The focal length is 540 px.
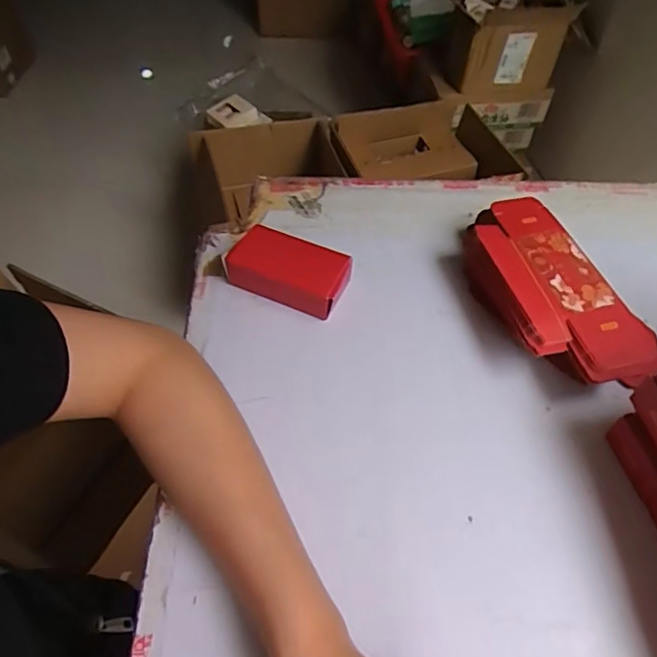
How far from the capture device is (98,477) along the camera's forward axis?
1.124 m

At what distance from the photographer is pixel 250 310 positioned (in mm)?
457

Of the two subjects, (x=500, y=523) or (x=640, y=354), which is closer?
(x=500, y=523)

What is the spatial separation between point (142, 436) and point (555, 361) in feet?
1.028

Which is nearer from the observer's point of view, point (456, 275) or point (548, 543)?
point (548, 543)

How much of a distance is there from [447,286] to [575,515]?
214 millimetres

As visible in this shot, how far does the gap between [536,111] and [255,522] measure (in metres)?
1.688

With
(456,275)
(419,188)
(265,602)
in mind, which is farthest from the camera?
(419,188)

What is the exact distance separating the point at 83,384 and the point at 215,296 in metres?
0.170

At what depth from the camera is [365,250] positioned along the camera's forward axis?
1.674 ft

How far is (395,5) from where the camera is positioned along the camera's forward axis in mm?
1950

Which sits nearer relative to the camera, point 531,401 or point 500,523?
point 500,523

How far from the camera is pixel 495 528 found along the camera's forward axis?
35.1cm

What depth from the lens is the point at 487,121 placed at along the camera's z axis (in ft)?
5.607

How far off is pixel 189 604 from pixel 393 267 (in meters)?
0.320

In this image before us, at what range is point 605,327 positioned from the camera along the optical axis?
0.398 meters

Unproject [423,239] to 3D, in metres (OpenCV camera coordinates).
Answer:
(0.092, -0.086, 0.520)

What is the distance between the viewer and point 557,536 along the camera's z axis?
34.8cm

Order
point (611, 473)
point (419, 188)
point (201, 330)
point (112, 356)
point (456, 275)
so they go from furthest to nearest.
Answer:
1. point (419, 188)
2. point (456, 275)
3. point (201, 330)
4. point (611, 473)
5. point (112, 356)

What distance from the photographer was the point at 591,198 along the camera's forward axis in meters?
0.561

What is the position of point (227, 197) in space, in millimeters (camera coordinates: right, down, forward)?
(-278, -360, 1487)

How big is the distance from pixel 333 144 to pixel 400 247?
3.454 feet

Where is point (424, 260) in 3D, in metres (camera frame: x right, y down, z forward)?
(0.090, -0.064, 0.506)
